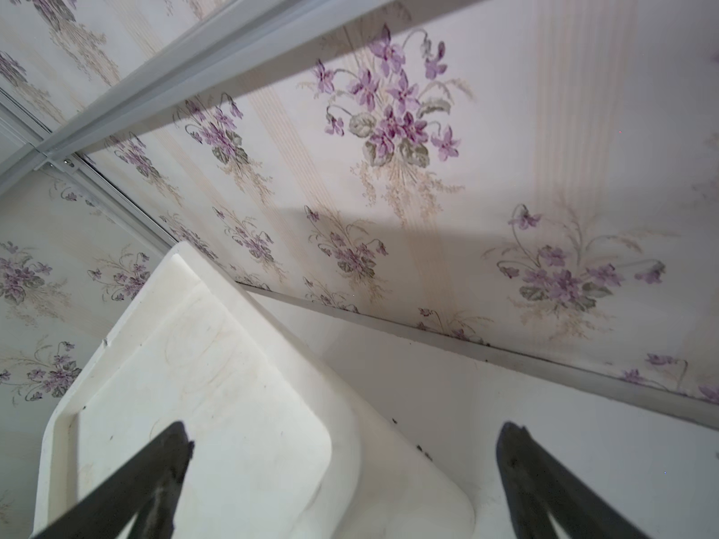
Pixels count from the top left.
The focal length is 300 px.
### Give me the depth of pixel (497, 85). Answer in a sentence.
Judging by eye, pixel (497, 85) is 19.5 centimetres from the camera.

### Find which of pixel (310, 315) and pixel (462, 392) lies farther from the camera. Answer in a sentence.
From the camera's viewpoint, the farther of pixel (310, 315) and pixel (462, 392) is pixel (310, 315).

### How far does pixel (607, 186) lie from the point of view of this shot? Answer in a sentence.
Pixel (607, 186) appears at a camera distance of 21.2 centimetres.

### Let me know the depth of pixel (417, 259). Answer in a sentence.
The camera sees pixel (417, 259) at a depth of 35.6 centimetres.

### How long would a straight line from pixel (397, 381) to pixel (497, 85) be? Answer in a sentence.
The distance of pixel (397, 381) from pixel (497, 85) is about 33.4 centimetres.

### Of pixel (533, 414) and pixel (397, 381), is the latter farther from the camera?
yes

